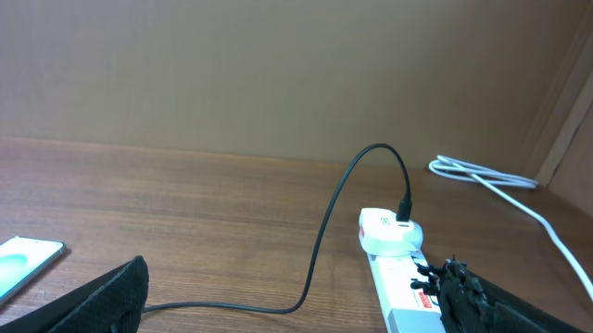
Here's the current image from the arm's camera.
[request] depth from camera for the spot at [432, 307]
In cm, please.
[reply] ~28.3cm
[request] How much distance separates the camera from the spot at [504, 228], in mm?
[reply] ~460mm
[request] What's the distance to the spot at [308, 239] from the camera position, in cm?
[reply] ~39.9cm
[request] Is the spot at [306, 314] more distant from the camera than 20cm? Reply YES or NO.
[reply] YES
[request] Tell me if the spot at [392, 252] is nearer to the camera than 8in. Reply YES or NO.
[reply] NO
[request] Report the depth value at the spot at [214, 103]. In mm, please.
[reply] ~588mm
